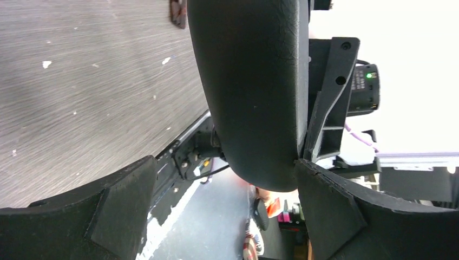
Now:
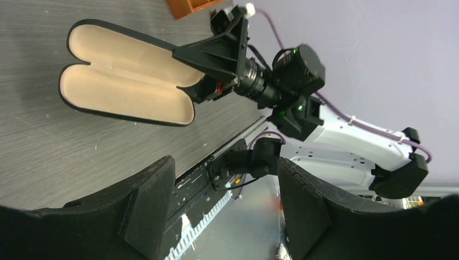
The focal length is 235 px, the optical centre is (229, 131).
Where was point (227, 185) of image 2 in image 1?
[196, 171]
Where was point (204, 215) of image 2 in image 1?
[172, 209]
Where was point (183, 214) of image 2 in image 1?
[149, 213]
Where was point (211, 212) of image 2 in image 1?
[179, 204]
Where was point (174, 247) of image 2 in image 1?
[140, 252]
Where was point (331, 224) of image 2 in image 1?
on the gripper
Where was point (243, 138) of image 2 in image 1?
[209, 117]
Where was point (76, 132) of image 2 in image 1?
out of view
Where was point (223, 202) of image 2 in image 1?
[192, 189]
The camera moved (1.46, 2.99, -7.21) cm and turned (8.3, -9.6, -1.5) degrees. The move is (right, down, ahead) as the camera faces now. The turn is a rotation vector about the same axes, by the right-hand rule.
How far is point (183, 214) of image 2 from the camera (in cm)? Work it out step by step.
In image 1: (149, 213)
Lens distortion: small
Corrected for the turn = (149, 213) rotated by (-8.3, 9.6, 1.5) degrees = (185, 247)
Shift in y = 247 - 214 = 33 px
Pixels from centre = 247 - 131 = 116 px
Depth = (focal length · move down - pixels from centre · move ahead) / shift = (235 · 2.99 - 116 · (-7.21)) / 33 = (702.65 - (-836.36)) / 33 = 1539.01 / 33 = 46.6 cm
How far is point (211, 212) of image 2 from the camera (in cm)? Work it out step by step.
In image 1: (179, 204)
Lens distortion: small
Corrected for the turn = (179, 204) rotated by (-8.3, 9.6, 1.5) degrees = (215, 240)
Shift in y = 240 - 212 = 28 px
Pixels from centre = 240 - 131 = 109 px
Depth = (focal length · move down - pixels from centre · move ahead) / shift = (235 · 2.99 - 109 · (-7.21)) / 28 = (702.65 - (-785.89)) / 28 = 1488.54 / 28 = 53.2 cm
